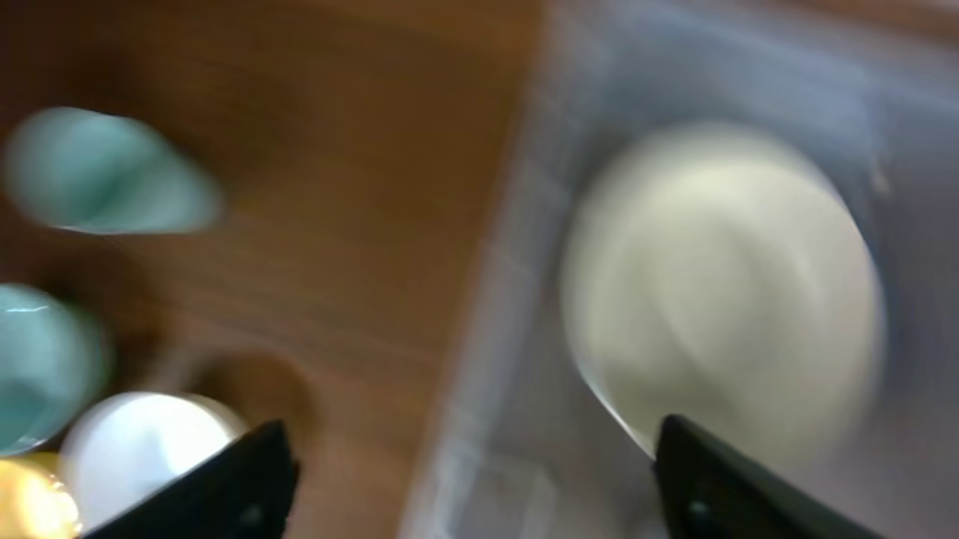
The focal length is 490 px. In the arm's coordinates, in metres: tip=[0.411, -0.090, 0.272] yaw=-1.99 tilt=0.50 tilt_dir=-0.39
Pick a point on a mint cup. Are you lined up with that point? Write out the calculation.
Mint cup: at (101, 180)
Spot straight below the gripper: (483, 329)
Error right in the picture ≈ -0.283 m
Error up in the picture ≈ 0.107 m
Picture right, in the arm's axes = (cos(yaw), sin(yaw)) = (cos(-1.99), sin(-1.99)) = (-0.407, -0.913)
Picture up, in the arm's axes = (-sin(yaw), cos(yaw)) = (0.913, -0.407)
Move = error right · picture right + error up · picture up = -0.283 · (-0.407, -0.913) + 0.107 · (0.913, -0.407) = (0.213, 0.215) m
Goal = tip + move = (0.411, -0.090) + (0.213, 0.215) = (0.624, 0.125) m
Length of the move = √(0.213² + 0.215²) = 0.303 m
Lined up (within 0.02 m)? 0.303 ≥ 0.02, so no
